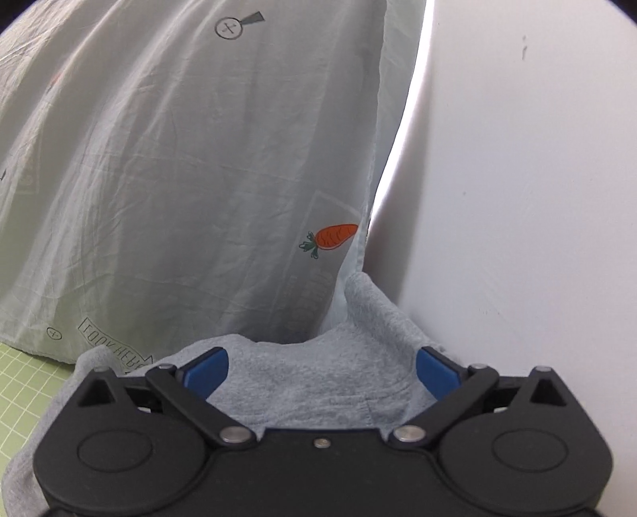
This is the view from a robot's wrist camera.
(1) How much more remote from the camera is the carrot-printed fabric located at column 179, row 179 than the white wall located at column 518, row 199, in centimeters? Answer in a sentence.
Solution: The carrot-printed fabric located at column 179, row 179 is farther from the camera than the white wall located at column 518, row 199 by 12.8 centimeters.
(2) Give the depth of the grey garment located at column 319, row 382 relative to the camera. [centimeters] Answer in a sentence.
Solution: From the lens, the grey garment located at column 319, row 382 is about 18.5 centimeters away.
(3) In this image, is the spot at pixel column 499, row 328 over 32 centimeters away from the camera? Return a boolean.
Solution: false
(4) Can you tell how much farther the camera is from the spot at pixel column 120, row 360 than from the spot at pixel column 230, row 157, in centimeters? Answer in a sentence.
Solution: The spot at pixel column 120, row 360 sits deeper in the scene than the spot at pixel column 230, row 157, by 7.5 centimeters.
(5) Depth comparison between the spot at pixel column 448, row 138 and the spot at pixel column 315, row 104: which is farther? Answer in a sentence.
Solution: Out of the spot at pixel column 448, row 138 and the spot at pixel column 315, row 104, the one further from the camera is the spot at pixel column 315, row 104.
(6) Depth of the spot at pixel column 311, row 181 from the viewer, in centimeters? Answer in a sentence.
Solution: The spot at pixel column 311, row 181 has a depth from the camera of 28.4 centimeters.
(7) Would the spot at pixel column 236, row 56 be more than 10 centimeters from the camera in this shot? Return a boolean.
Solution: true
